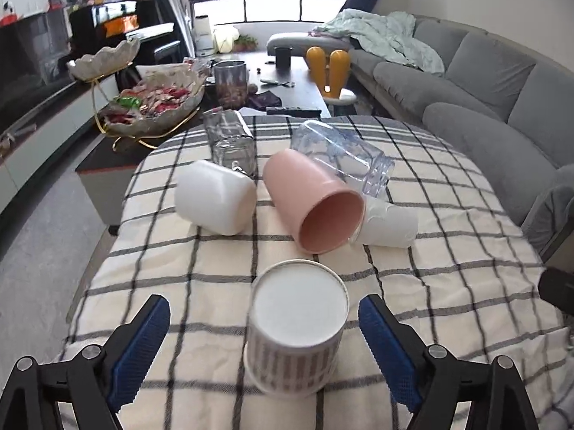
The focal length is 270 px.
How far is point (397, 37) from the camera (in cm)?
153.6
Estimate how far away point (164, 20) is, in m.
2.354
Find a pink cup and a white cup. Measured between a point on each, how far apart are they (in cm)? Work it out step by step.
Pink cup: pixel (301, 187), depth ≈ 23.3 cm
White cup: pixel (217, 198), depth ≈ 24.1 cm
Difference in the image plane ≈ 7.6 cm
Depth difference = 24.1 - 23.3 = 0.8 cm
Straight-line distance = √(difference in the image plane² + depth difference²) = √(7.6² + 0.8²) = 7.6 cm
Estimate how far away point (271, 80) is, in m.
0.984
